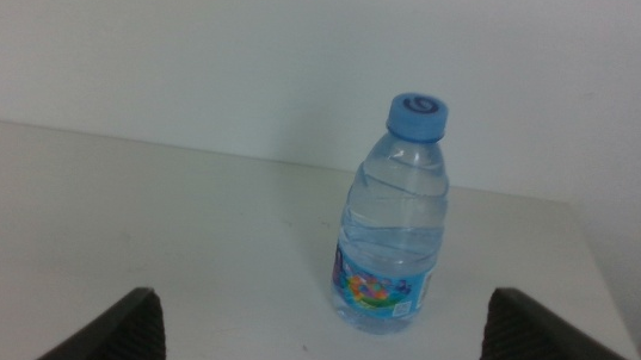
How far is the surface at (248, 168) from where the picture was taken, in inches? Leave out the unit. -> 20.9
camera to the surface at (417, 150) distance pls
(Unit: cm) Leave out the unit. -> 30.5
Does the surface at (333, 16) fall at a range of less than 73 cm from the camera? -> yes
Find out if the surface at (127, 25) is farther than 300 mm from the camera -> yes
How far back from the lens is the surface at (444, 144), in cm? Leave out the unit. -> 51.9
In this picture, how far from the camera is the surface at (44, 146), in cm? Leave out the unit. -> 52.3
